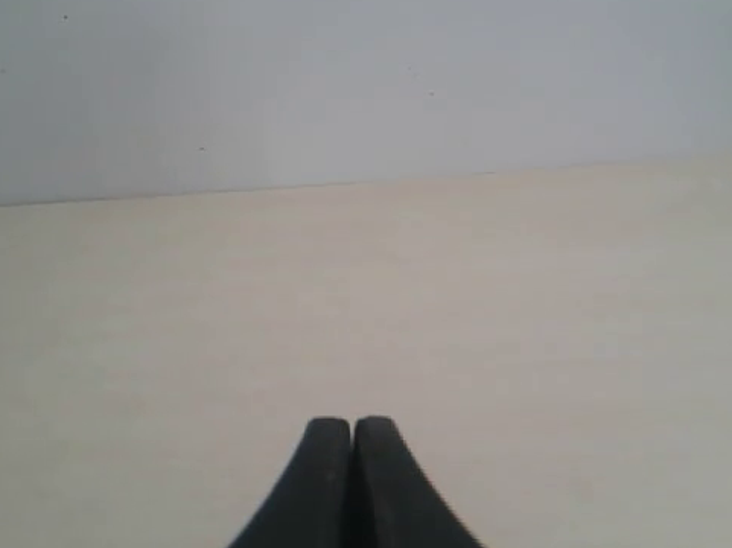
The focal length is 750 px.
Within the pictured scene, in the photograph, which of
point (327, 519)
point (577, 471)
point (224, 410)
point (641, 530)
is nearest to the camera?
point (327, 519)

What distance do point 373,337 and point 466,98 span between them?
0.29m

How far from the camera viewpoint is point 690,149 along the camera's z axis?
0.72 m

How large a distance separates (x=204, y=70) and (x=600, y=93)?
355 millimetres

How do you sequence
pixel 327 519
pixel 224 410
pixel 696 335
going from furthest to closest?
pixel 696 335 → pixel 224 410 → pixel 327 519

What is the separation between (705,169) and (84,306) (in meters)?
0.56

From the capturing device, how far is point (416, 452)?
40.1 cm

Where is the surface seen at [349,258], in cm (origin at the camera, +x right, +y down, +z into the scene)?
(-1.3, -1.3, 58.9)

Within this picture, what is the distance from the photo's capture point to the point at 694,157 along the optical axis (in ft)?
2.40

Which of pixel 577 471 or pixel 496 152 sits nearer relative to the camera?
pixel 577 471

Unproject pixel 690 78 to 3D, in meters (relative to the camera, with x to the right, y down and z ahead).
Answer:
(0.291, -0.176, 0.684)

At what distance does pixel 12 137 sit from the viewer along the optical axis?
0.67m

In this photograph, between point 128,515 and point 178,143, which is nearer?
point 128,515

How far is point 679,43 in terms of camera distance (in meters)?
0.67

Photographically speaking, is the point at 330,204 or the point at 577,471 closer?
the point at 577,471

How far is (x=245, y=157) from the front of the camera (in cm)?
69.7

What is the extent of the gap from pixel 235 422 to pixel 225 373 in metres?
0.05

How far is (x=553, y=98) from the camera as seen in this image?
26.99 inches

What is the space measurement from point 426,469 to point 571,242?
0.27m

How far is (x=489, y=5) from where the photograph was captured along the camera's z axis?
0.64 metres

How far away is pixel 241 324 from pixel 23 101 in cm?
32.0

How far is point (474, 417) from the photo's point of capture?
423mm

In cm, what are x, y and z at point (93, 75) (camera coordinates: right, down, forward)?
(-23.7, -17.3, 64.9)
